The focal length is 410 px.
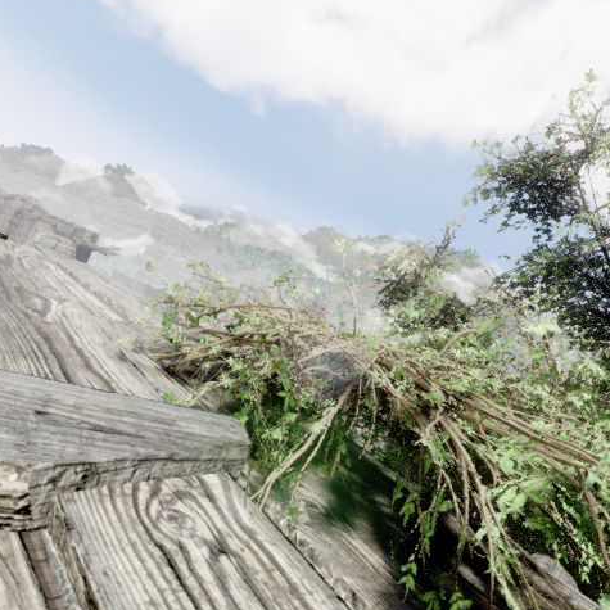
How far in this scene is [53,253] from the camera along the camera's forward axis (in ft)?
17.5

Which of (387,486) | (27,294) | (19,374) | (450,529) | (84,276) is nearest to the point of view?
(19,374)

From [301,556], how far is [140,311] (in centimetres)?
289

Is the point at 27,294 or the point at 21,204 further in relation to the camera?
the point at 21,204

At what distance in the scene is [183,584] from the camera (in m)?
0.91

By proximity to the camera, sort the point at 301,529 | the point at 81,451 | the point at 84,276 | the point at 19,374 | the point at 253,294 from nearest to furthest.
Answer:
the point at 81,451 → the point at 301,529 → the point at 19,374 → the point at 84,276 → the point at 253,294

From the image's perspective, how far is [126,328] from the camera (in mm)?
2781

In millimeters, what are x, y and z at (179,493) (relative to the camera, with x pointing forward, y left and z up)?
(1213, 348, -533)

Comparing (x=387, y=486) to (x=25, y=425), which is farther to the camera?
(x=387, y=486)

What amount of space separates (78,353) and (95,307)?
5.51ft

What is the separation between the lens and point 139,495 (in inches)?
44.6

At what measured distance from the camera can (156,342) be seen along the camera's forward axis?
2.74 metres

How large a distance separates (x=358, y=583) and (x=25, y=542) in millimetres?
824

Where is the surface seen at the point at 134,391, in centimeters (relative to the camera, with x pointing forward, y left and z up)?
(175, 68, -35)

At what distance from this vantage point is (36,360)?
1640 mm

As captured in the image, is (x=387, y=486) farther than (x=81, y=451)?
Yes

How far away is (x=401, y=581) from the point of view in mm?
1183

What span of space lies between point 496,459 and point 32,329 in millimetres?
1918

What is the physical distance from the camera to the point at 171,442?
1.34m

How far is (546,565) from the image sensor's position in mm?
1846

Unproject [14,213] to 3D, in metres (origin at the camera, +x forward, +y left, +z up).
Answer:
(23.69, 15.48, 4.94)

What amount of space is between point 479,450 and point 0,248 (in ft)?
15.7

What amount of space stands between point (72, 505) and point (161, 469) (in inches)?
10.4
